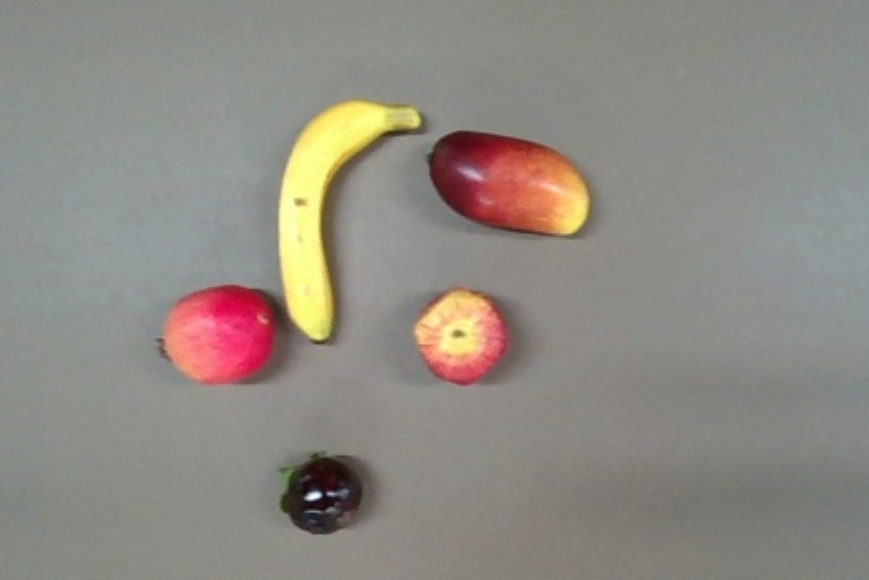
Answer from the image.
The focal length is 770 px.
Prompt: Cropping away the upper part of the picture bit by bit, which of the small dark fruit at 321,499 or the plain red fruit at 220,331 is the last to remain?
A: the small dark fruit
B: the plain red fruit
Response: A

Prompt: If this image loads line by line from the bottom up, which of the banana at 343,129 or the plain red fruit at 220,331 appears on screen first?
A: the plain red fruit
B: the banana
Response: A

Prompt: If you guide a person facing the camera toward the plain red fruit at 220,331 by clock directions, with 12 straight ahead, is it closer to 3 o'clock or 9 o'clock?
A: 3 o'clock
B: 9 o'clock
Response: A

